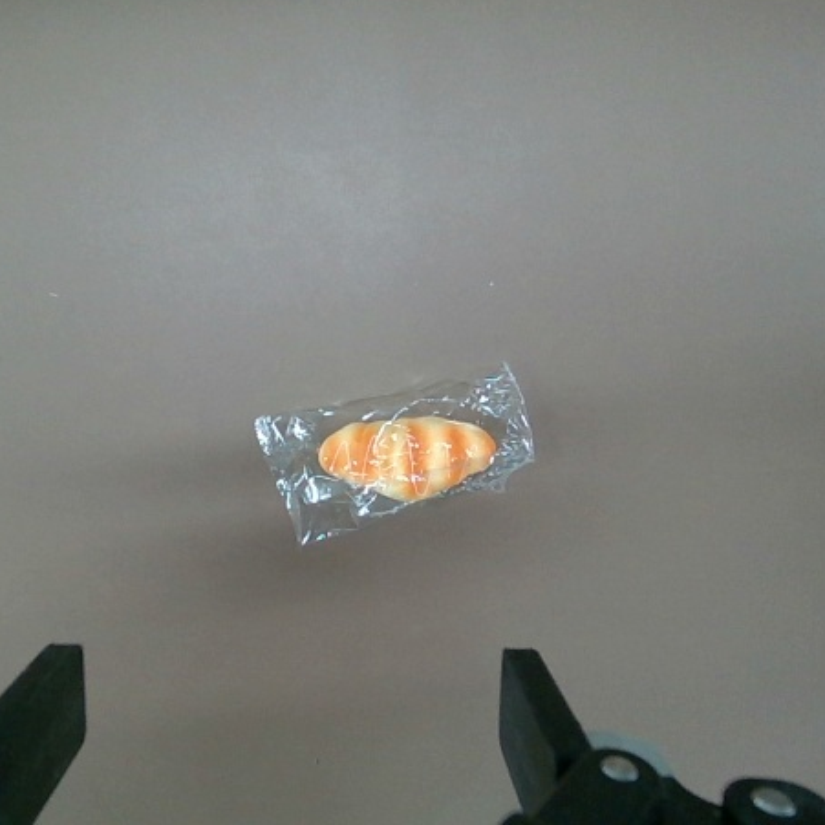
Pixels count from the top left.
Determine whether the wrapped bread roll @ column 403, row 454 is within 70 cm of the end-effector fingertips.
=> Yes.
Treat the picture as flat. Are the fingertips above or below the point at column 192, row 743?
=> Above.
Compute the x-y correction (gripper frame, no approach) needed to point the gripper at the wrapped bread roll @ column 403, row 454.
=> Right: 6.2 cm, then down: 5.4 cm.
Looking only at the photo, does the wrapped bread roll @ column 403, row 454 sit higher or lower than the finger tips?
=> Higher.
